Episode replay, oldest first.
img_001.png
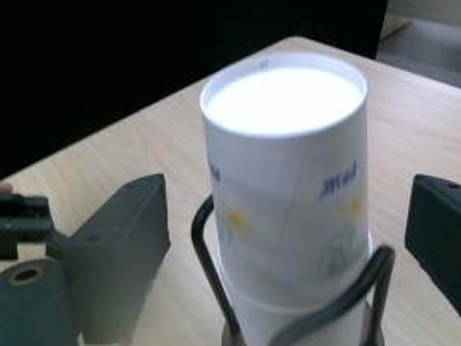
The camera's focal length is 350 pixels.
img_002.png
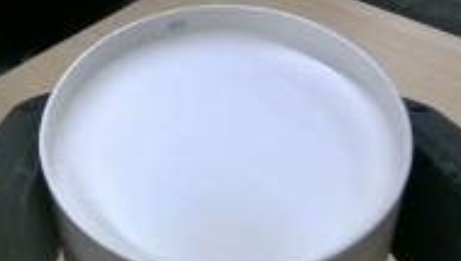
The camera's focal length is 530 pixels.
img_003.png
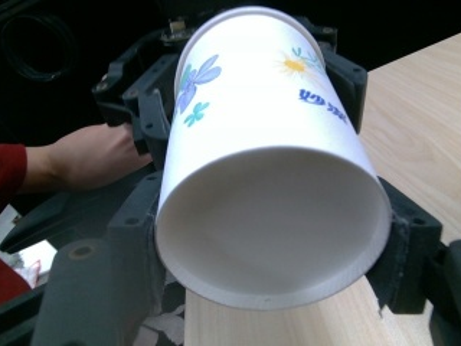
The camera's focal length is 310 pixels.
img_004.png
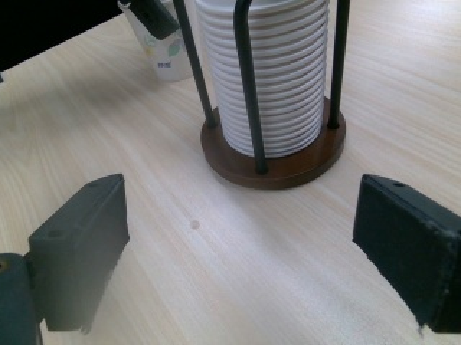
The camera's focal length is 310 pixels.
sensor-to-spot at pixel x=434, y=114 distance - 23.6 cm
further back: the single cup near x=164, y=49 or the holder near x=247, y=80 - The single cup
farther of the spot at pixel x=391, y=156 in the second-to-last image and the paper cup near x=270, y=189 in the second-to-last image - The spot at pixel x=391, y=156 in the second-to-last image
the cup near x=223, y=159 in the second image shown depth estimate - 8.0 cm
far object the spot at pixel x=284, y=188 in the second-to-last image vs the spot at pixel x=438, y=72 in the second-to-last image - The spot at pixel x=438, y=72 in the second-to-last image
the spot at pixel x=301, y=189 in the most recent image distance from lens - 21.0 cm
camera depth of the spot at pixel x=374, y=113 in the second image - 8.5 cm
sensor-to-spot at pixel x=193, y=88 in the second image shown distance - 8.7 cm
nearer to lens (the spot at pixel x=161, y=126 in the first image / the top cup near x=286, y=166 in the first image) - The top cup near x=286, y=166 in the first image
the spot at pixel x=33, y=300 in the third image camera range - 6.4 cm
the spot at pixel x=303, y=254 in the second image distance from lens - 7.1 cm
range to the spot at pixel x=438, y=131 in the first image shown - 36.2 cm
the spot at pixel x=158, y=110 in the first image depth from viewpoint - 50.2 cm
